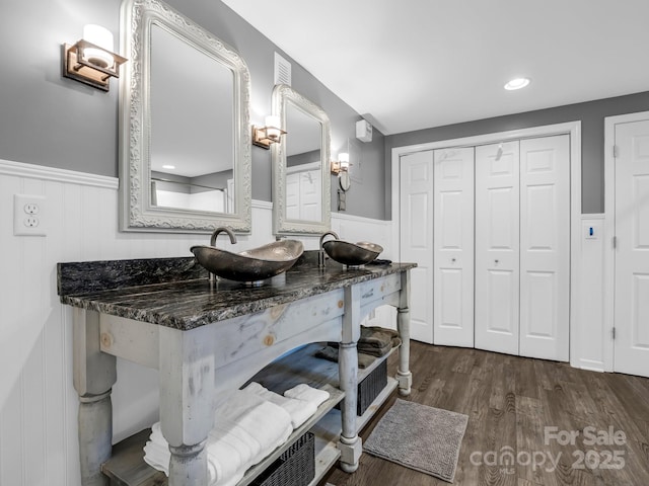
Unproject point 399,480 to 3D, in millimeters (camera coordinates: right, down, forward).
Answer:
(342, 1092, 1456)

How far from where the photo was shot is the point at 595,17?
5.60 feet

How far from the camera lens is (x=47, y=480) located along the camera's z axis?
0.98 m

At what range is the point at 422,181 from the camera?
3.39 metres

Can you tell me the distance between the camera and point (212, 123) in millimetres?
1485

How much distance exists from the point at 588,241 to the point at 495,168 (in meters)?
0.99

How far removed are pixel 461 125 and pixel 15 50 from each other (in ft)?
10.7

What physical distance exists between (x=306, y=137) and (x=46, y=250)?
1.57 metres

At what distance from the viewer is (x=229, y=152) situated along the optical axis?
156cm

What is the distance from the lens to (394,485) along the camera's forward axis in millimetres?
1427

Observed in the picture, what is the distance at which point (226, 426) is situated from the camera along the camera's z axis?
1.06 m

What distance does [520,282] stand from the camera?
2.99 m

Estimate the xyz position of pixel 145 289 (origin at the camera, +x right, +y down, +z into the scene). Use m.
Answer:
(-0.64, 0.16, 1.13)

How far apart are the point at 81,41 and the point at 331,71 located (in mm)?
1588

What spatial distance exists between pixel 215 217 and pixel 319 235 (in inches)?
35.7

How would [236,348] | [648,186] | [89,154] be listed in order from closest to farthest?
1. [236,348]
2. [89,154]
3. [648,186]

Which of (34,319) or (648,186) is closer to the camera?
(34,319)

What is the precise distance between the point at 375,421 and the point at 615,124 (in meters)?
3.01

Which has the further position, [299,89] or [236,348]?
[299,89]

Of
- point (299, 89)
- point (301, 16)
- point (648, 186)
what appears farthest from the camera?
point (648, 186)

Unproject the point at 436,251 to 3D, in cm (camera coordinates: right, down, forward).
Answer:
(118, 9, 334)

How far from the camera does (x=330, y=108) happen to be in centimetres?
246

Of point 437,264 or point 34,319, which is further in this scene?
point 437,264
